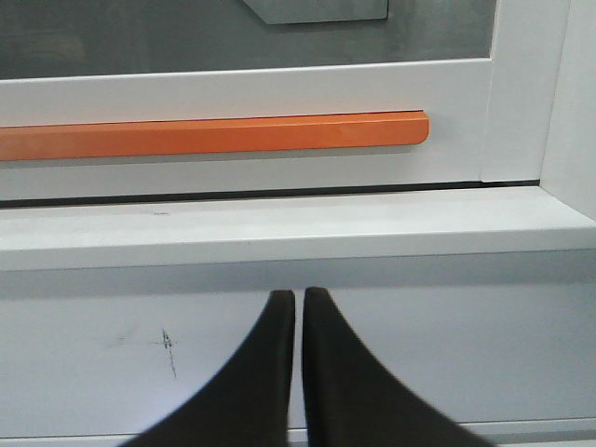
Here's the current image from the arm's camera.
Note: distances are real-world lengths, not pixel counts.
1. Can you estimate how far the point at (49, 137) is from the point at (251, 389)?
Roughly 35.7 centimetres.
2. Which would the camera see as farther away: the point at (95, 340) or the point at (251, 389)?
The point at (95, 340).
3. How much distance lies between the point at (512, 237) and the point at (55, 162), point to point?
Roughly 37.3 centimetres.
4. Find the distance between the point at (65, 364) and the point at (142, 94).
Roughly 24.8 centimetres.
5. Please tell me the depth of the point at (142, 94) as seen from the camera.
Roughly 36.8 centimetres.
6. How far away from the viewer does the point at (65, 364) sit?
Roughly 40.9 centimetres.
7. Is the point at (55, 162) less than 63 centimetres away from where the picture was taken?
Yes.
